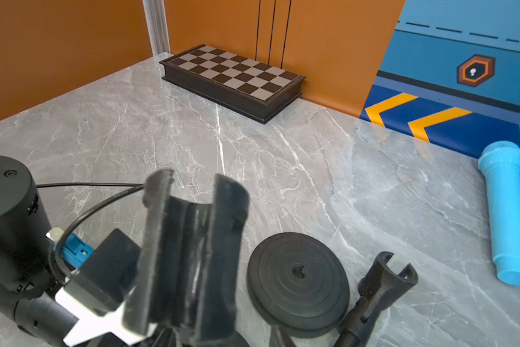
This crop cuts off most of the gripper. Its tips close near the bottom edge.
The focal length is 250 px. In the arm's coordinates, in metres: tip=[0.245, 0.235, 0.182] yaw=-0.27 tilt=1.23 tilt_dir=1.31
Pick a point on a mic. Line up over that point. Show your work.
Mic: pixel (509, 218)
Going straight down, the gripper lands at: (226, 341)
Gap right in the picture ≈ 0.347 m
Gap up in the picture ≈ 0.173 m
Picture right, in the arm's axes = (cos(yaw), sin(yaw)) = (cos(-0.27), sin(-0.27)) = (0.964, -0.267)
Picture up, in the arm's axes = (-sin(yaw), cos(yaw)) = (0.267, 0.964)
Move = gap right × picture right + gap up × picture up = 0.347 × (0.964, -0.267) + 0.173 × (0.267, 0.964) = (0.381, 0.074) m
Target = tip + move = (0.245, 0.235) + (0.381, 0.074) = (0.626, 0.309) m
Length of the move = √(0.381² + 0.074²) = 0.388 m
Lined up before moving (within 0.02 m)? 0.388 ≥ 0.02, so no
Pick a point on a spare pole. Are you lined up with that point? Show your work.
Spare pole: pixel (350, 335)
Going straight down, the gripper lands at: (226, 341)
Gap right in the picture ≈ 0.113 m
Gap up in the picture ≈ 0.048 m
Picture right, in the arm's axes = (cos(yaw), sin(yaw)) = (cos(-0.27), sin(-0.27)) = (0.964, -0.267)
Picture up, in the arm's axes = (-sin(yaw), cos(yaw)) = (0.267, 0.964)
Move = gap right × picture right + gap up × picture up = 0.113 × (0.964, -0.267) + 0.048 × (0.267, 0.964) = (0.122, 0.016) m
Target = tip + move = (0.245, 0.235) + (0.122, 0.016) = (0.367, 0.251) m
Length of the move = √(0.122² + 0.016²) = 0.123 m
Lined up (within 0.02 m)? 0.123 ≥ 0.02, so no
